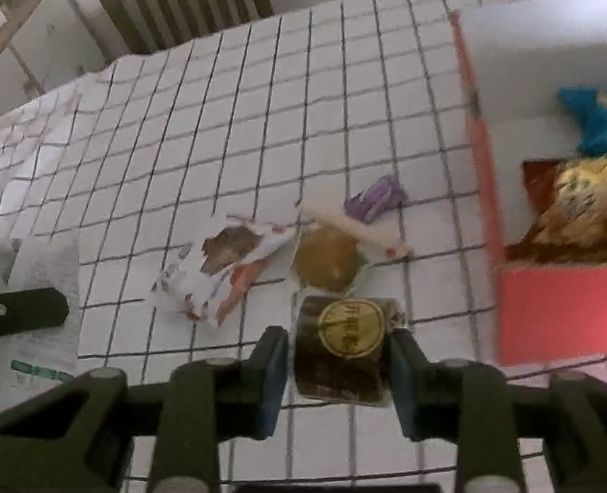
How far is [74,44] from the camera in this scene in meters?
1.143

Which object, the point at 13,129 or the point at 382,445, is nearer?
the point at 382,445

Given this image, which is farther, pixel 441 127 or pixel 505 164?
pixel 441 127

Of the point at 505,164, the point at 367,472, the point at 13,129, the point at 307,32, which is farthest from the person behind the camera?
the point at 13,129

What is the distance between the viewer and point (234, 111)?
50.8 cm

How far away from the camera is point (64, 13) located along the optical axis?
1.107 m

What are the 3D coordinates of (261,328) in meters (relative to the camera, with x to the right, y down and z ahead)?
(-0.029, 0.055, 0.355)

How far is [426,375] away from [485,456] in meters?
0.035

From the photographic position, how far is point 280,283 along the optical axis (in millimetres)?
371

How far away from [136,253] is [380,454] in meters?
0.268

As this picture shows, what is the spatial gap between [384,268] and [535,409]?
268 millimetres

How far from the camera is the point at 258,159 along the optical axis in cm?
45.5

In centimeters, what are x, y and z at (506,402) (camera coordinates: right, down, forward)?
(3.3, 2.6, 7.9)

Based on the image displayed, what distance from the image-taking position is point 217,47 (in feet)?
1.970

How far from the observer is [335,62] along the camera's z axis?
0.506m

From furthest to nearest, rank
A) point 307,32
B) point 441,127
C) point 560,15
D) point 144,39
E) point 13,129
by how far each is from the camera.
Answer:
point 144,39, point 13,129, point 307,32, point 441,127, point 560,15

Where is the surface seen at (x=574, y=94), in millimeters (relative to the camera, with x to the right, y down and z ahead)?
(199, -111, 343)

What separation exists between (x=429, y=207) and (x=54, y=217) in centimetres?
37.7

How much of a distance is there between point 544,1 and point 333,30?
0.929ft

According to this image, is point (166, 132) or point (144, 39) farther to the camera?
point (144, 39)

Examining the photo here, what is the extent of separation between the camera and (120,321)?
0.398 m

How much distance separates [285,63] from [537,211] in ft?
1.060

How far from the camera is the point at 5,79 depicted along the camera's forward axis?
901 millimetres
